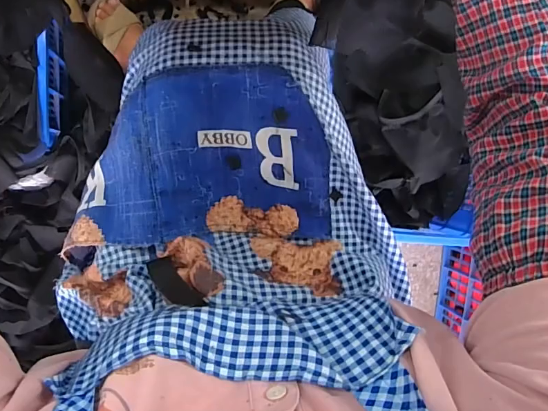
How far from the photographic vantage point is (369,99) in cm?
78.5

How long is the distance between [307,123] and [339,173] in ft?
0.21

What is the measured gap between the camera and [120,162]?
423 millimetres

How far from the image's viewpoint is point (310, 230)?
1.476 feet

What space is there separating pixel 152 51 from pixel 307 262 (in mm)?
278

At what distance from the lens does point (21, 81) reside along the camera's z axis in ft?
2.17

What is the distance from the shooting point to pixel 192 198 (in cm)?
43.6

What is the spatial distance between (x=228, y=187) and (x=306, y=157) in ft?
0.29

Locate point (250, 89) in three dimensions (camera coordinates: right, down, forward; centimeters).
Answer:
(-2.2, -11.5, 41.5)

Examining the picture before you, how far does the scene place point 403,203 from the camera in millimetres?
836

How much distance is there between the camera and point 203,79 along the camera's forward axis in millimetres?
410

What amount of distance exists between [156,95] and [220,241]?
0.553 ft

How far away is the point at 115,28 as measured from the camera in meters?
0.75

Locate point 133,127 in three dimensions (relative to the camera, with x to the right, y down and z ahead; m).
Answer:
(-0.142, -0.079, 0.413)

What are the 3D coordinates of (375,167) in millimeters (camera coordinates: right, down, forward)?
(200, -70, 813)

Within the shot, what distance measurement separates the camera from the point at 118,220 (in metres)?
0.43
